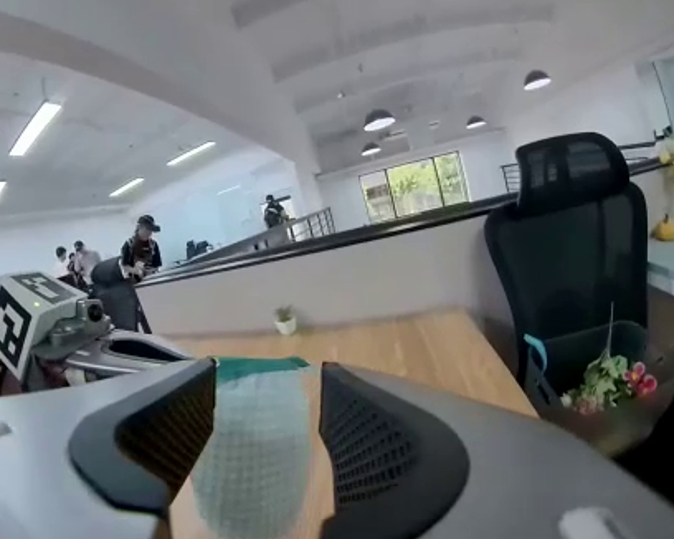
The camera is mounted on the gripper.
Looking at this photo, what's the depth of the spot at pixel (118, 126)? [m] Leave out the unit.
2.82
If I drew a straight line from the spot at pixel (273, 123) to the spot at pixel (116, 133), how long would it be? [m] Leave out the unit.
3.02
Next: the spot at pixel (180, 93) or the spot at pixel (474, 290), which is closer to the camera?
spot at pixel (474, 290)
